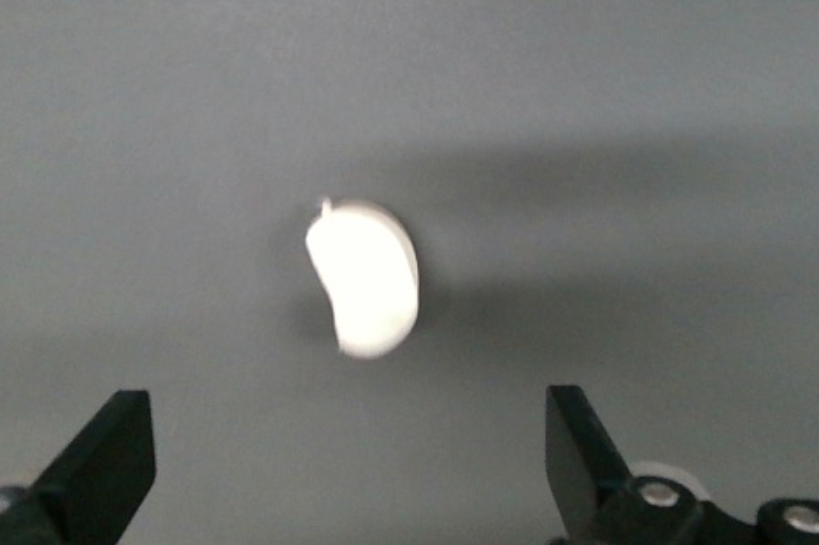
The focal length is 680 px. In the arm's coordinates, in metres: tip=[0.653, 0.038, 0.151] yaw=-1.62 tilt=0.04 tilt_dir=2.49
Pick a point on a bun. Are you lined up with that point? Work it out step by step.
Bun: at (367, 279)
Spot straight below the gripper: (378, 282)
Gap right in the picture ≈ -0.005 m
Gap up in the picture ≈ 0.002 m
Picture right, in the arm's axes = (cos(yaw), sin(yaw)) = (cos(-1.62), sin(-1.62)) = (-0.049, -0.999)
Picture up, in the arm's axes = (-sin(yaw), cos(yaw)) = (0.999, -0.049)
Move = gap right × picture right + gap up × picture up = -0.005 × (-0.049, -0.999) + 0.002 × (0.999, -0.049) = (0.002, 0.005) m
Target = tip + move = (0.653, 0.038) + (0.002, 0.005) = (0.655, 0.043) m
Distance to move = √(0.002² + 0.005²) = 0.005 m
Lined up (within 0.02 m)? 0.005 < 0.02, so yes
